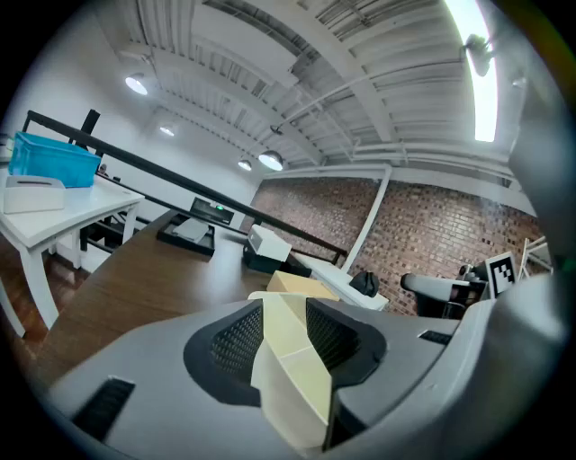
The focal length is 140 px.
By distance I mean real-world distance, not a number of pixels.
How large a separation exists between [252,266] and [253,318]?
51.0 centimetres

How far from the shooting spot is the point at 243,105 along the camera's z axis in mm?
2239

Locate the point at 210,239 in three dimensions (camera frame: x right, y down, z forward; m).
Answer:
(-0.404, 0.059, 0.641)

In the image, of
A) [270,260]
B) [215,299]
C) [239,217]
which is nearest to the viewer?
[215,299]

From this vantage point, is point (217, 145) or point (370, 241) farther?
point (217, 145)

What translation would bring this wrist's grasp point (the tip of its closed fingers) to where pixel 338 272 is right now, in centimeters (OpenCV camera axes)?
(53.2, 43.0, 126.6)

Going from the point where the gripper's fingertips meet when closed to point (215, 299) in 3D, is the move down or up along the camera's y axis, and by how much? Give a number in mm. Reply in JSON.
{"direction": "down", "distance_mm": 135}

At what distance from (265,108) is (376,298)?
379.6 cm

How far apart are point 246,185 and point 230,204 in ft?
17.763

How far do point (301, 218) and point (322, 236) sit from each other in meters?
0.918

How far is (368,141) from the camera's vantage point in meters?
2.117

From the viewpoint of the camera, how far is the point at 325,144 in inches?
115.97

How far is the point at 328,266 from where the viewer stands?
1.499 metres

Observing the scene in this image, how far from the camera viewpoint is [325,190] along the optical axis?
3.121 metres

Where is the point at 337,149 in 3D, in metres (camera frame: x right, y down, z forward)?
(1.163, -1.895, 2.907)

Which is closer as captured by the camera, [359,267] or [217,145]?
[359,267]

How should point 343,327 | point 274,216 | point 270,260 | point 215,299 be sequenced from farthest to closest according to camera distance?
point 274,216, point 270,260, point 215,299, point 343,327

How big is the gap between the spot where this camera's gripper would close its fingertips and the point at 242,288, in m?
0.375

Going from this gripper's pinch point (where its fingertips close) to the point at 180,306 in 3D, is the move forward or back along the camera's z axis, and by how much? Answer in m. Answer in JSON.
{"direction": "forward", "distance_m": 0.114}

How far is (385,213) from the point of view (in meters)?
1.866

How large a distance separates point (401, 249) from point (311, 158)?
2930mm

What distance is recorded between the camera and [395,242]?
164.2 cm

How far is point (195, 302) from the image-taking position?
262 mm

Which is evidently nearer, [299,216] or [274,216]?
[299,216]

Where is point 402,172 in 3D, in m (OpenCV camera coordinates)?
(1.895, -0.935, 1.775)

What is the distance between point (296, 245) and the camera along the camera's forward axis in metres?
3.331

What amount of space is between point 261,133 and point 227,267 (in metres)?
4.637
